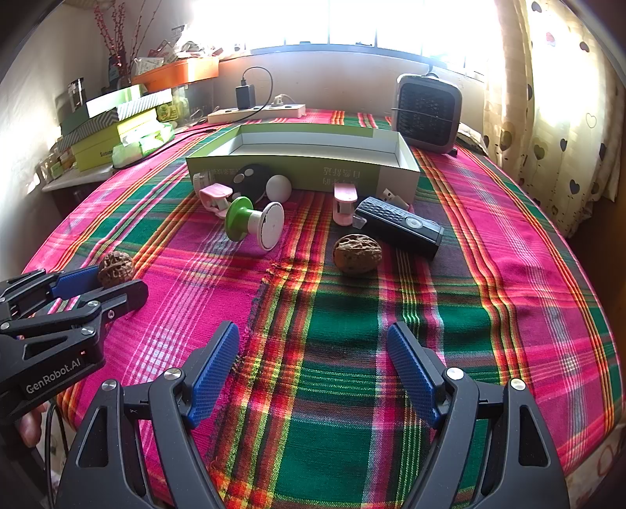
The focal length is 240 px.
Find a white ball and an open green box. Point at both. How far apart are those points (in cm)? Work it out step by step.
White ball: at (279, 187), depth ≈ 19.7 cm
Open green box: at (305, 172), depth ≈ 20.9 cm
Offset across the image ≈ 2.8 cm
Depth offset = 20.9 - 19.7 = 1.2 cm
Total distance = √(offset across the image² + depth offset²) = √(2.8² + 1.2²) = 3.0 cm
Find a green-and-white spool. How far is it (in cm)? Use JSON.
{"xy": [254, 223], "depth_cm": 15.2}
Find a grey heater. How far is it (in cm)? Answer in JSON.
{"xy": [427, 112], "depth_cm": 29.6}
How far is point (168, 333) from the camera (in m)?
0.117
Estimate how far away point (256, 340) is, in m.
0.118
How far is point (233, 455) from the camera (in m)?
0.075
